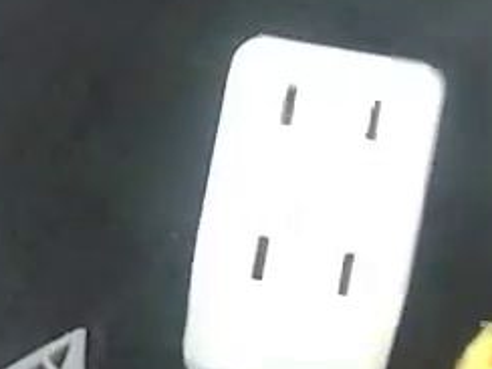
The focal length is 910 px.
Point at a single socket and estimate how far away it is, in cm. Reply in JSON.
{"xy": [315, 218], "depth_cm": 11.9}
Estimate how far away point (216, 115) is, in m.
0.148
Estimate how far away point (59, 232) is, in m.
0.151
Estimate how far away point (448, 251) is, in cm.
14.3
